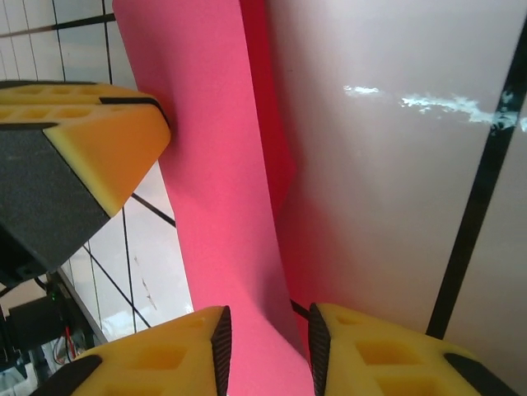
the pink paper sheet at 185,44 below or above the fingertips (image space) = above
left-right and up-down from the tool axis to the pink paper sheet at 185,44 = 3.0cm to the left; 7.1cm up
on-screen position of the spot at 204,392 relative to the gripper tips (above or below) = below
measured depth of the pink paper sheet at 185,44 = 11.5cm
